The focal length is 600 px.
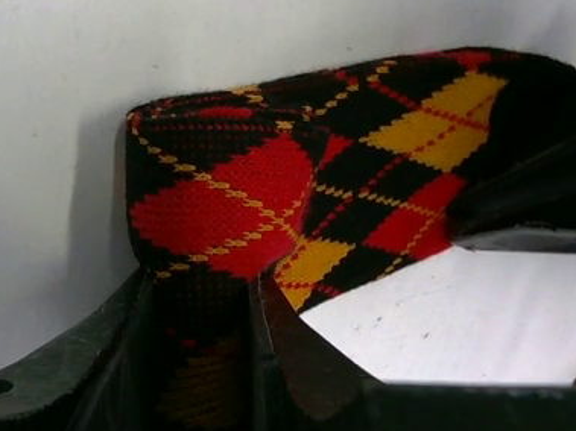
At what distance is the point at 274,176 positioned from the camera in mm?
131

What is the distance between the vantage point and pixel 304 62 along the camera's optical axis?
16.5cm

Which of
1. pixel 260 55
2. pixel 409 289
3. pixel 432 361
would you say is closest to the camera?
pixel 260 55

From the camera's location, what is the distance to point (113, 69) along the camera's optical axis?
5.38 inches

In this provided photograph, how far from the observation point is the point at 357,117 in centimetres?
17.2

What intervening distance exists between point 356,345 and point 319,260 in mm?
56

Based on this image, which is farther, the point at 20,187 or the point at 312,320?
the point at 312,320

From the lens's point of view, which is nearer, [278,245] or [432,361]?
[278,245]

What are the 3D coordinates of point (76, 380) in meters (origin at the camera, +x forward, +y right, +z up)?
(0.076, -0.028, -0.022)

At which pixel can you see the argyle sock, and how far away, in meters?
(335, 167), 0.173 meters

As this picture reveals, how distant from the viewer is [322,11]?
0.532 feet

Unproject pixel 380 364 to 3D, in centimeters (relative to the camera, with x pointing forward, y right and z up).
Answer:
(23.8, 3.6, -5.8)

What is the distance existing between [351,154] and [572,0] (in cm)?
10.7

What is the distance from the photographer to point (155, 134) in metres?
0.127

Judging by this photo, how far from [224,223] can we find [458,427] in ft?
0.323

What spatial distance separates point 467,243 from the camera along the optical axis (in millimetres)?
210

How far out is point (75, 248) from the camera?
14.9 cm

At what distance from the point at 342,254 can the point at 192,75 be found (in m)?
0.075
